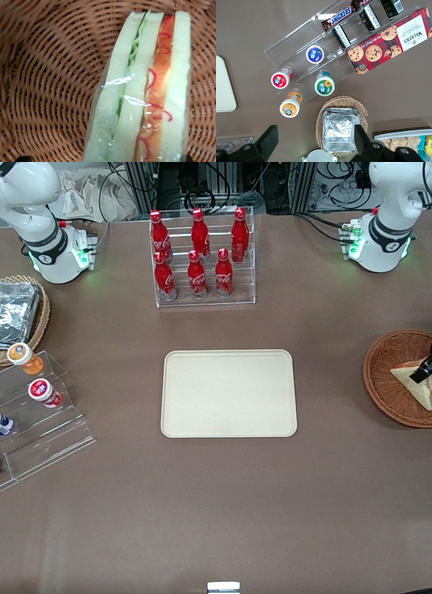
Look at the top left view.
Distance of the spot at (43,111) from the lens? 23.3 centimeters
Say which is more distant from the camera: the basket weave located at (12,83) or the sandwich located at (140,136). The basket weave
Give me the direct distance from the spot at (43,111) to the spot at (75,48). 6.5 centimeters
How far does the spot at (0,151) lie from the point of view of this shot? 23.7 centimeters
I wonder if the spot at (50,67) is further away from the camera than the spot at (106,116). Yes
